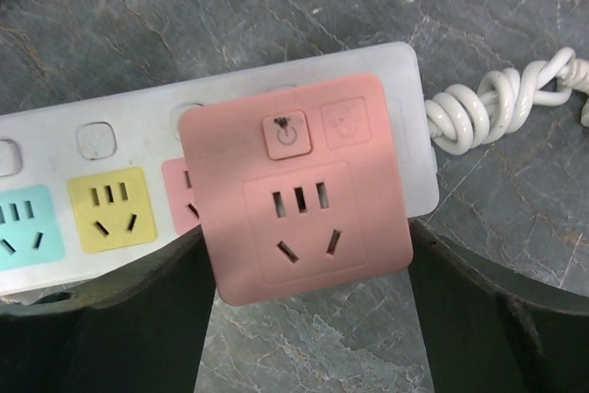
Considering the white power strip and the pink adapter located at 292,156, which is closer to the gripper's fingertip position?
the pink adapter
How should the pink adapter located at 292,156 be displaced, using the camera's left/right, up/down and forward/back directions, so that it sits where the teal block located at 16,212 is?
left 125 millimeters, down 21 millimeters and forward 54 millimeters
